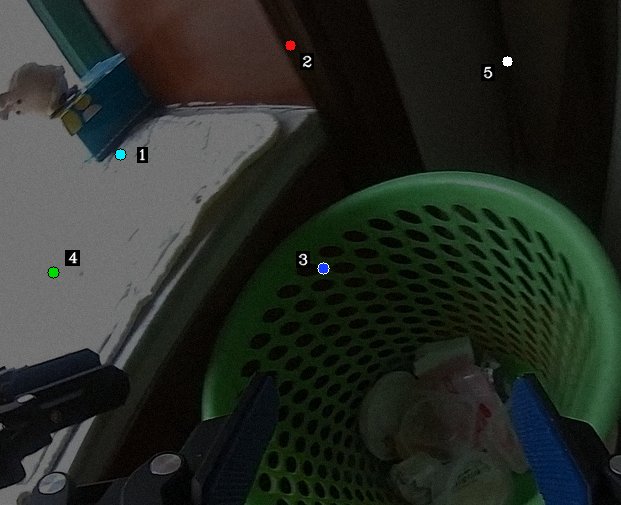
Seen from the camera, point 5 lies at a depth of 51.5 cm.
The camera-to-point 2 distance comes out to 28.9 cm.
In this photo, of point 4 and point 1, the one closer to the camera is point 4.
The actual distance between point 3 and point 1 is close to 31.6 cm.
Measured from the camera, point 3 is 34.7 cm away.
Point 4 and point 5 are 64.3 cm apart.
